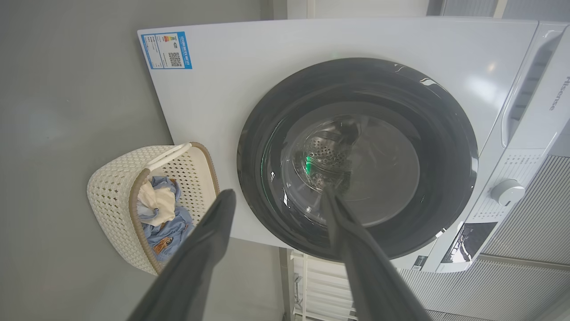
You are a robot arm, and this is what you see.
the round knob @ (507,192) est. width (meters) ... 0.050
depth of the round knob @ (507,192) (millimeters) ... 394
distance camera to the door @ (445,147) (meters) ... 0.367
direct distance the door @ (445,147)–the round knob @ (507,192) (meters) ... 0.168
